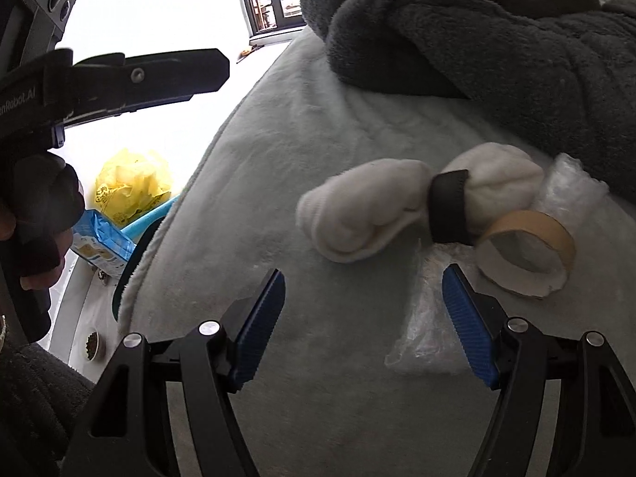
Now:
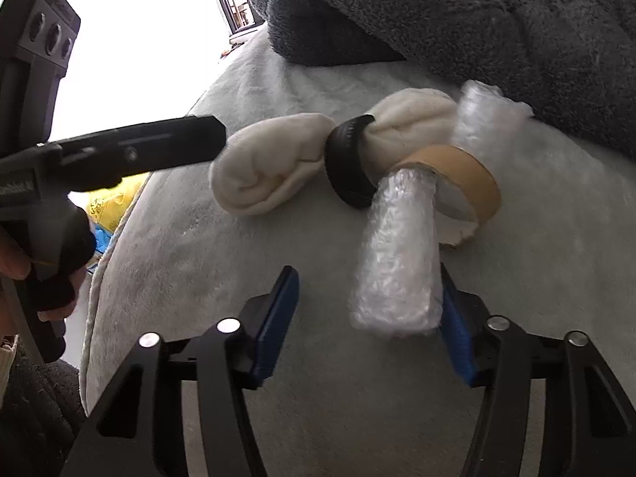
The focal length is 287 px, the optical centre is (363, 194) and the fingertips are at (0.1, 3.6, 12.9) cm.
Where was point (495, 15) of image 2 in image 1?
[564, 76]
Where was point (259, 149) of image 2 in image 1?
[377, 200]
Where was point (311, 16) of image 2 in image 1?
[376, 40]
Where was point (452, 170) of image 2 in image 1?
[551, 237]
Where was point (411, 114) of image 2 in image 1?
[505, 175]
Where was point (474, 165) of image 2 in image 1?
[562, 232]
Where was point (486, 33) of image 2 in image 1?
[555, 92]
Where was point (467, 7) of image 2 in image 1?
[539, 63]
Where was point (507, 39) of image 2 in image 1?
[571, 101]
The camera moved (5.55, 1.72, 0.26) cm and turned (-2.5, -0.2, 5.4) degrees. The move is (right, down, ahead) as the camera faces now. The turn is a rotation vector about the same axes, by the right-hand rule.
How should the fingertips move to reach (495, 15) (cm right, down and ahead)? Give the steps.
In image 1: (564, 76)
Lens distortion: too large to triangulate
Estimated depth ≈ 17.6 cm
Right of the camera ≈ 10.5 cm
Down from the camera ≈ -14.2 cm
Offset = (right, down, depth) - fingertips = (10.5, -14.2, 17.6) - (0.1, 3.6, 12.9) = (10.4, -17.8, 4.7) cm
Between the fingers? no
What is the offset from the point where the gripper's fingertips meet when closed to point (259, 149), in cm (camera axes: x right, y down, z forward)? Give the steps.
In image 1: (377, 200)
Lens distortion: small
Without the rotation = (377, 200) rotated by (2.5, 0.2, -5.4) degrees = (378, 186)
Shift in x = 378 - 259 = 119 px
Pixels from centre = 378 - 363 = 15 px
Depth = (focal length * move right - pixels from centre * move ahead) / shift = (287 * 5.55 - 15 * 0.26) / 119 = (1592.85 - 3.9) / 119 = 1588.95 / 119 = 13.4 cm
Right of the camera ≈ -5.2 cm
Down from the camera ≈ -2.2 cm
Offset = (right, down, depth) - fingertips = (-5.2, -2.2, 13.4) - (0.1, 3.6, 12.9) = (-5.3, -5.8, 0.5) cm
Between the fingers? no
